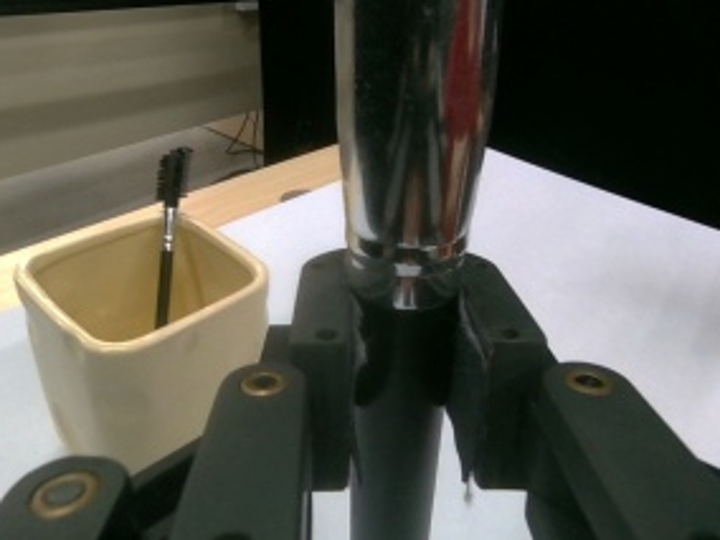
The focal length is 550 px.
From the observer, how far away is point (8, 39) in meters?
1.210

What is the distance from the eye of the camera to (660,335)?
407mm

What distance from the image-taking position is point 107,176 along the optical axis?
168.8cm

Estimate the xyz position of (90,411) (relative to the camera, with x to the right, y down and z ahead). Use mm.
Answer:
(-100, 53, 201)

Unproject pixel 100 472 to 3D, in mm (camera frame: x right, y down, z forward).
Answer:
(-29, 22, 60)

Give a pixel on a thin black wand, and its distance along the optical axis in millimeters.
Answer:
(171,229), 252 millimeters

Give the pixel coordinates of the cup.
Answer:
(140, 325)

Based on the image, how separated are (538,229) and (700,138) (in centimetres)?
56.7

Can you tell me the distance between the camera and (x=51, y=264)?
0.225 m

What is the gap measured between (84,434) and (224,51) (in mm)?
1695

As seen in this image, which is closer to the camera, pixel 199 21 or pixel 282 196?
pixel 282 196

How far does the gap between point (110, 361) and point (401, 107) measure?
0.501 ft

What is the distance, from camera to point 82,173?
1624 mm

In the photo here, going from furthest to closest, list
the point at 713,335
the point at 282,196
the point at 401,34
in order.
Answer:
the point at 282,196 > the point at 713,335 > the point at 401,34

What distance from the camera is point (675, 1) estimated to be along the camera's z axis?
87.3 centimetres

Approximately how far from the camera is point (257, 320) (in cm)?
22.8

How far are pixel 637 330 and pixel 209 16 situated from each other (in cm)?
157.2

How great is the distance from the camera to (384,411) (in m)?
0.094
